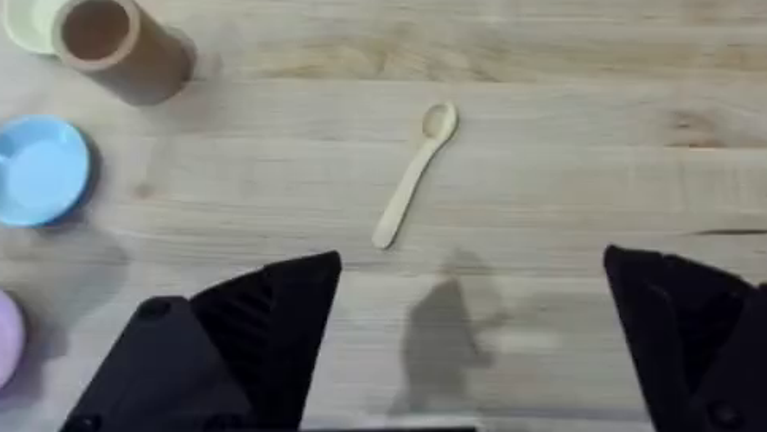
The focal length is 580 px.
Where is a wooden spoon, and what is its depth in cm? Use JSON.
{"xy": [415, 173], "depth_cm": 39.4}
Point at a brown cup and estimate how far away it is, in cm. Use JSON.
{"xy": [116, 45], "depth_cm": 39.1}
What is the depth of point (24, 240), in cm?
40.0
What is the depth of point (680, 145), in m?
0.395
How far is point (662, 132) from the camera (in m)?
0.397
